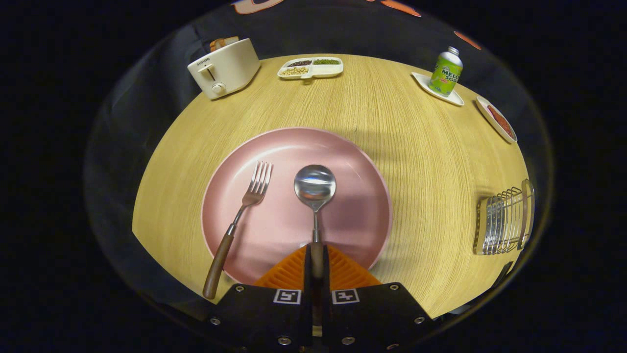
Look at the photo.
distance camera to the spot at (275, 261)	146 millimetres
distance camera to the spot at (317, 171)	175 millimetres
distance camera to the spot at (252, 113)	250 millimetres
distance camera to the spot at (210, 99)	291 millimetres
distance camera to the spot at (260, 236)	159 millimetres
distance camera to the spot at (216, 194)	164 millimetres
